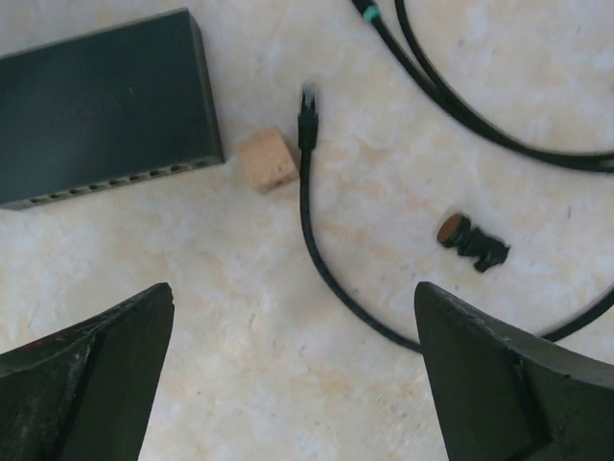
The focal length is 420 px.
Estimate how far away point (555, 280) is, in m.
0.258
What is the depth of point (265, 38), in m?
0.285
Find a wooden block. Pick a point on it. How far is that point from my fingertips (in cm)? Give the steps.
Where the fingertips would meet: at (293, 290), depth ≈ 14.9 cm
Wooden block: at (269, 160), depth ≈ 25.0 cm
Ahead = object depth − fingertip depth = 25.0 − 14.9 = 10.1 cm
Right of the fingertips ≈ -1.7 cm
Down from the fingertips ≈ -6.4 cm
Distance = √(ahead² + right² + down²) = √(10.1² + (-1.7)² + (-6.4)²) = 12.1 cm
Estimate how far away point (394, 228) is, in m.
0.270
